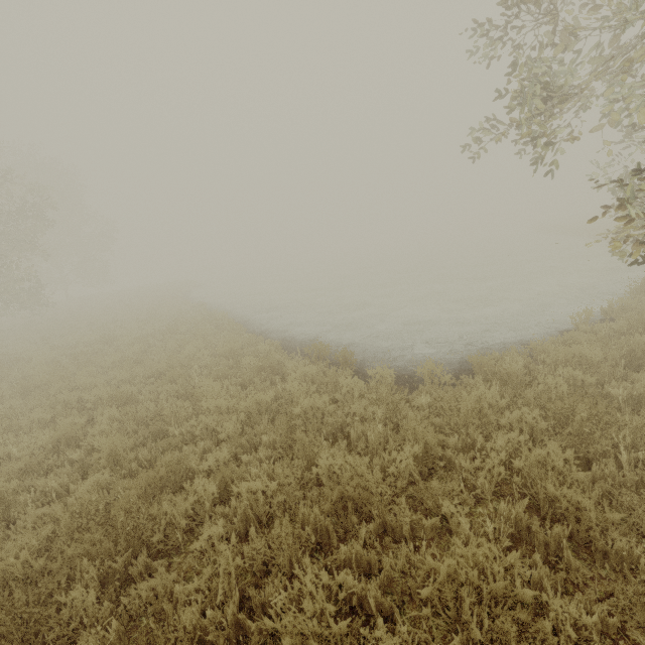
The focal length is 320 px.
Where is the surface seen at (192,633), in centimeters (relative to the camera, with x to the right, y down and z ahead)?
(-103, 248, 257)

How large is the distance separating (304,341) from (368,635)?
8.61 m

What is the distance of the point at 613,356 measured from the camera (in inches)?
228

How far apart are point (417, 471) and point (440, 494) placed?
0.50m

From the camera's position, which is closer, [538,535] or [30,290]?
[538,535]

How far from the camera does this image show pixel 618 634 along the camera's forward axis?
94.5 inches

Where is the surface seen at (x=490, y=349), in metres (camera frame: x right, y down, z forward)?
(4.13, 0.66, 7.94)

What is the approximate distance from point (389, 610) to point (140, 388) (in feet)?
23.9

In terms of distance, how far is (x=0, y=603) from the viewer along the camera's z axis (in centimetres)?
303

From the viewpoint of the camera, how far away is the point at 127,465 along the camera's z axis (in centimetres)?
486

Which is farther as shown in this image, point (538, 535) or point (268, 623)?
point (538, 535)

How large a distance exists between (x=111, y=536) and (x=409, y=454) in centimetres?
342

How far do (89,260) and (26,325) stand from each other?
15499 mm

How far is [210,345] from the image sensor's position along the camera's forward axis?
420 inches

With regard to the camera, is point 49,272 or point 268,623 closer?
point 268,623

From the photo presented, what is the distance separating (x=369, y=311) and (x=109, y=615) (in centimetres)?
1220

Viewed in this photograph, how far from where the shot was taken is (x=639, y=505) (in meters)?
3.33

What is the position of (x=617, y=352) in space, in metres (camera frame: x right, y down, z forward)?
(5.21, 0.53, 5.70)

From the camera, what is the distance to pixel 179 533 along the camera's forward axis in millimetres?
3645

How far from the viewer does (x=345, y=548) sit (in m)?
3.08

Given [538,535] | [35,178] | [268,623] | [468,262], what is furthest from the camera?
[35,178]

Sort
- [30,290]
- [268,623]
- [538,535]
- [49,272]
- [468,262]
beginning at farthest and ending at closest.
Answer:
1. [49,272]
2. [468,262]
3. [30,290]
4. [538,535]
5. [268,623]

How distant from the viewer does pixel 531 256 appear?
2466 centimetres
